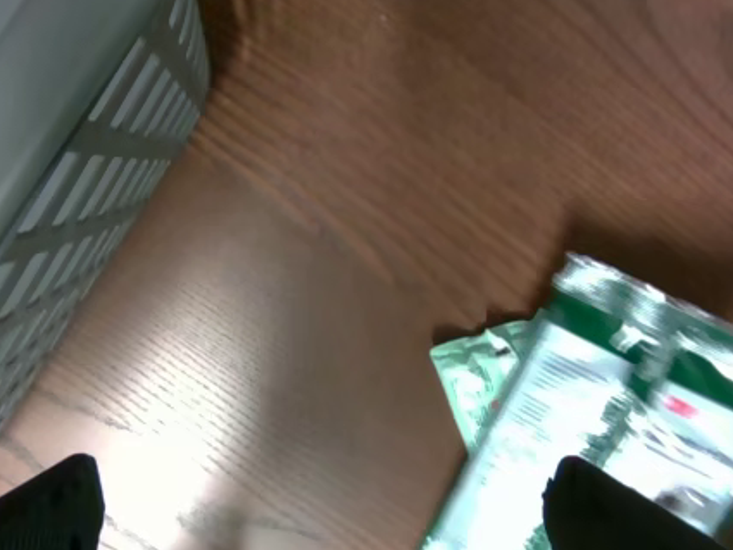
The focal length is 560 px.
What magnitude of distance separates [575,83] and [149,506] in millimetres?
409

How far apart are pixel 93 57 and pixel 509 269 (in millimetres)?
317

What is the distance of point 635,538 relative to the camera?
0.237 feet

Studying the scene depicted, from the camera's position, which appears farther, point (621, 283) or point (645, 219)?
point (645, 219)

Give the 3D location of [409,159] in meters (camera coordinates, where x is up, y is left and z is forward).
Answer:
(0.075, -0.027, 0.371)

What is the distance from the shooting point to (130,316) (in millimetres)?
364

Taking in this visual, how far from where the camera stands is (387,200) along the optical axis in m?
0.373

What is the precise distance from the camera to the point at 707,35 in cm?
38.1

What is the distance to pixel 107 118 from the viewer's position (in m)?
0.158

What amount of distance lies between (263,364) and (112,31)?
11.35 inches

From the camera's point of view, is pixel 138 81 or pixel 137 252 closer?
pixel 138 81

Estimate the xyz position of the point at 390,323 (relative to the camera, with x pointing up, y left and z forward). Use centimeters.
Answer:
(-3.3, -1.5, 38.3)

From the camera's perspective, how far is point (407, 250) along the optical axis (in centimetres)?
37.8

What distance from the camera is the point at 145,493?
381 millimetres

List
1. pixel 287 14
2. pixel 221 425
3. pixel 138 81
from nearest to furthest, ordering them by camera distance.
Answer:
pixel 138 81 < pixel 287 14 < pixel 221 425

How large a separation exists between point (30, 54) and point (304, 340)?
288 mm

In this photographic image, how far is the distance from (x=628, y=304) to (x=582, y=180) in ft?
0.286

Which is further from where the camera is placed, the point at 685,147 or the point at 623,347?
the point at 685,147

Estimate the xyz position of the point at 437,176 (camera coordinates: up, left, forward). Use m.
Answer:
(0.064, -0.045, 0.374)

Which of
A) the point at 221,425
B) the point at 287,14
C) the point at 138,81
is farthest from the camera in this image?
the point at 221,425

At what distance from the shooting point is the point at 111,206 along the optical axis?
0.781 feet

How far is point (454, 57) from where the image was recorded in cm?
36.6

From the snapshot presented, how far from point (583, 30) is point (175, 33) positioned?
28.7cm
